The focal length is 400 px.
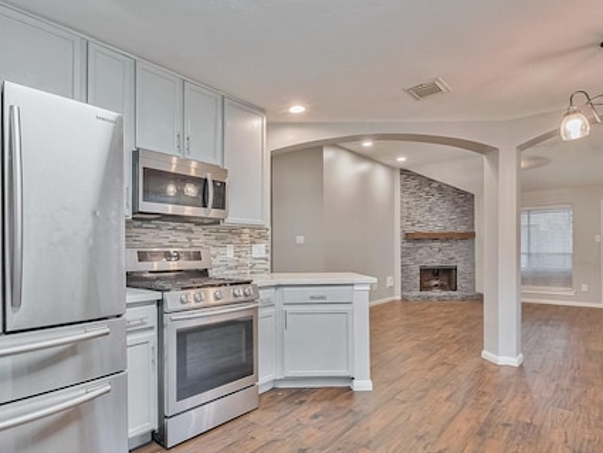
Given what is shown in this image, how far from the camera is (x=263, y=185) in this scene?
3460 millimetres

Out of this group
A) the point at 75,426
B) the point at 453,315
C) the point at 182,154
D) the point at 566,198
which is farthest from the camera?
the point at 566,198

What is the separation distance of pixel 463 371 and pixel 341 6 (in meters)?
3.13

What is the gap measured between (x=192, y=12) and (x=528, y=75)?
2308 millimetres

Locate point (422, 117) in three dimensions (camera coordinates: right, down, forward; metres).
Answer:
(1.08, -0.99, 3.89)

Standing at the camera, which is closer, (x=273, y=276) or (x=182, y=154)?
(x=182, y=154)

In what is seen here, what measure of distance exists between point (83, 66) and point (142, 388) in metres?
1.81

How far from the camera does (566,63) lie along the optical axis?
2.83 meters

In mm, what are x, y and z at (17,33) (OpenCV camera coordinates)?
(-1411, -953, 1932)

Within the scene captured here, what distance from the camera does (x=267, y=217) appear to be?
11.6 ft

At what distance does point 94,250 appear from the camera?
1.53 meters

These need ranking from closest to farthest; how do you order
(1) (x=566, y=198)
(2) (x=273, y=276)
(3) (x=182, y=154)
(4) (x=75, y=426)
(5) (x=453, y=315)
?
(4) (x=75, y=426) → (3) (x=182, y=154) → (2) (x=273, y=276) → (5) (x=453, y=315) → (1) (x=566, y=198)

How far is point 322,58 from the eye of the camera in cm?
262

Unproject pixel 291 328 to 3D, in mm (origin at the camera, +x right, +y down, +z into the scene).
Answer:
(-89, 794, 3074)

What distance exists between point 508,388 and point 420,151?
4144 millimetres

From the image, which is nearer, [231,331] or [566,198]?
[231,331]

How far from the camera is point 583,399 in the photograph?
305cm

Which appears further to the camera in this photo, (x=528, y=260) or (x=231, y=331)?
(x=528, y=260)

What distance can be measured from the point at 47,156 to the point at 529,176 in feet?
25.7

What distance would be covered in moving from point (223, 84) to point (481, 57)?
66.8 inches

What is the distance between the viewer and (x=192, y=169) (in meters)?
2.73

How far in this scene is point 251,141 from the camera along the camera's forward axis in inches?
132

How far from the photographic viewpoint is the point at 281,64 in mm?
2670
